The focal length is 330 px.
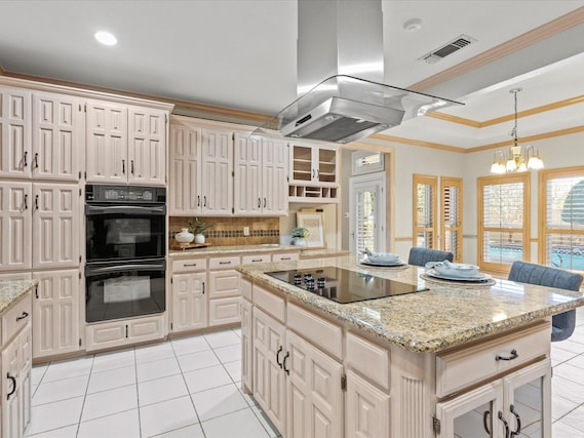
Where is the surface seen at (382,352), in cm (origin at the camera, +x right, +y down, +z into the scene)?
(32, 48, 118)

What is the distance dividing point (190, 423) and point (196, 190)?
244 centimetres

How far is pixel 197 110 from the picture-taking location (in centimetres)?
413

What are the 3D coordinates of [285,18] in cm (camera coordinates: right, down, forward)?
(-5, -149, 241)

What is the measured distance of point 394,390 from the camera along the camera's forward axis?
114cm

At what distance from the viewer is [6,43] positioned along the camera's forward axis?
103 inches

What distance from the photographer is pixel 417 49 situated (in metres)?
2.91

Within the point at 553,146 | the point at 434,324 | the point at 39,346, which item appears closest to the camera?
the point at 434,324

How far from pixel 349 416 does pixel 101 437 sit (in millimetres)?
1611

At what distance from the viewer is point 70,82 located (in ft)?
10.9

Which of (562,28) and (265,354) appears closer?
(265,354)

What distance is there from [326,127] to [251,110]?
8.83ft

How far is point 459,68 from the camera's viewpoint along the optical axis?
3.30 meters

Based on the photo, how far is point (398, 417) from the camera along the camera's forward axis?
113 centimetres

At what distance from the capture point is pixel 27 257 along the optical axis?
2771 millimetres

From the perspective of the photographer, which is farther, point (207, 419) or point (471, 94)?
point (471, 94)

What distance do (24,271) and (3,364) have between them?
1636 mm

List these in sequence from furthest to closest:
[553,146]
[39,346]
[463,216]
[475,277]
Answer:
[463,216] → [553,146] → [39,346] → [475,277]

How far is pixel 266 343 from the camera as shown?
2044 mm

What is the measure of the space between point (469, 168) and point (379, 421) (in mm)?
6896

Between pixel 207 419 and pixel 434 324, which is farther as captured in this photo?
pixel 207 419

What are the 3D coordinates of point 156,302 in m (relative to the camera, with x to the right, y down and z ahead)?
(-1.41, 0.86, 3.33)

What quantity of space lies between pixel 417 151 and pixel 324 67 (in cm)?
486
